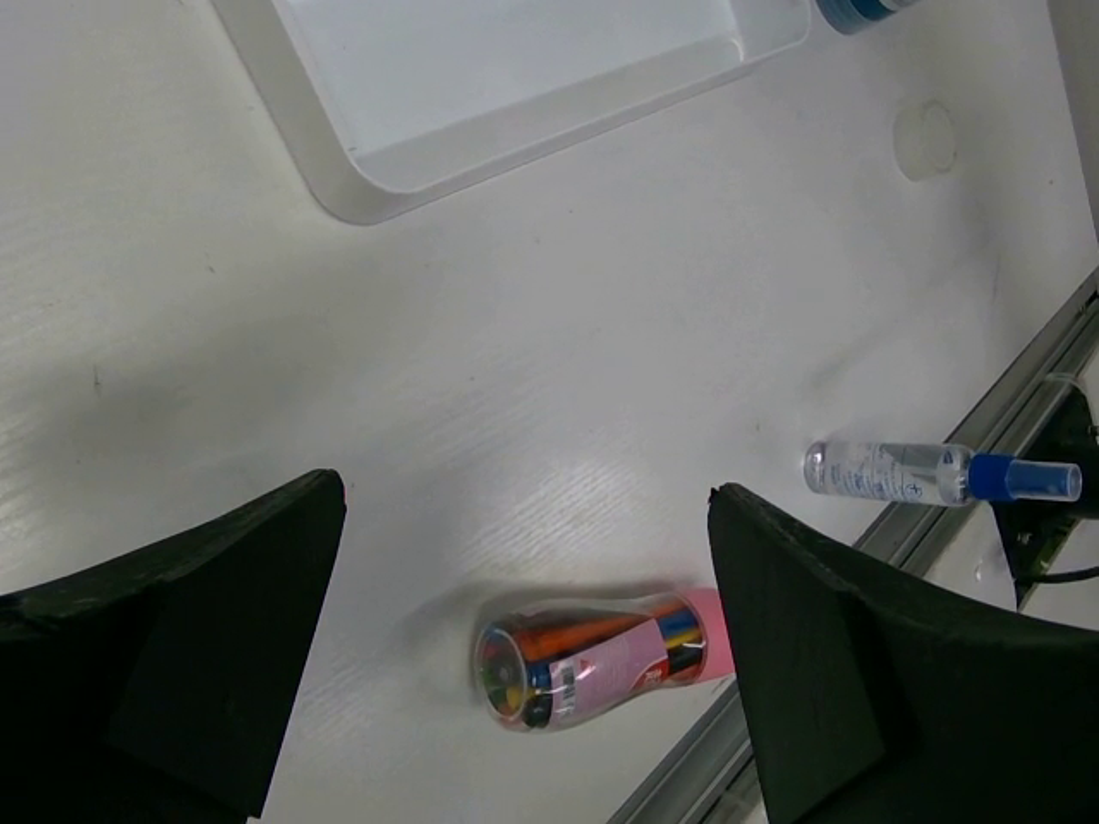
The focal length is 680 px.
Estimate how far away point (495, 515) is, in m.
0.282
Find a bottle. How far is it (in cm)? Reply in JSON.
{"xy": [936, 471], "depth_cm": 33.8}
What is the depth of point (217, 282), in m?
0.224
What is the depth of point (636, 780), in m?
0.324
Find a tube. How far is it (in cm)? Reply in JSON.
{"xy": [593, 658], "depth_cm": 25.7}
